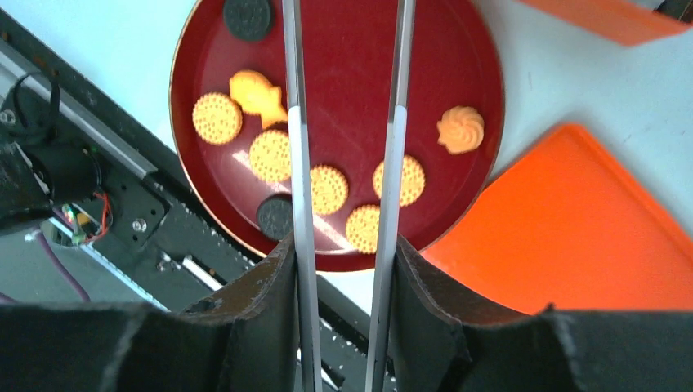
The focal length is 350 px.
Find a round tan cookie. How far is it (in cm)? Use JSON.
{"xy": [217, 120], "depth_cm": 33.7}
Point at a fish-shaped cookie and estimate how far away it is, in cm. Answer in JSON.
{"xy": [256, 94], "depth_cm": 32.2}
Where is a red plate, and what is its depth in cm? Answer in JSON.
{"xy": [347, 26], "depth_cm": 31.4}
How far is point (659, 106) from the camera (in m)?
0.304
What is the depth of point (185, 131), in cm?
34.2
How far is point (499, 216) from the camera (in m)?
0.341
